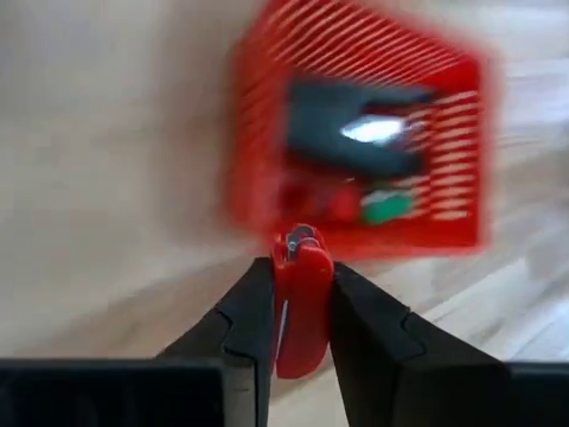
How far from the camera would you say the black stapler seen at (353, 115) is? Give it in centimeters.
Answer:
21.3 centimeters
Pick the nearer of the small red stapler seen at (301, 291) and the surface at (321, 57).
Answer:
the small red stapler seen at (301, 291)
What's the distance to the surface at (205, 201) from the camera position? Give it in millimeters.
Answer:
184 millimeters
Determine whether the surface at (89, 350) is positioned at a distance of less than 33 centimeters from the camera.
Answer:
yes
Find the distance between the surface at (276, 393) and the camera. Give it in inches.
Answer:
8.6 inches
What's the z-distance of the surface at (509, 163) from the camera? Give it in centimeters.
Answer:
34.8 centimeters
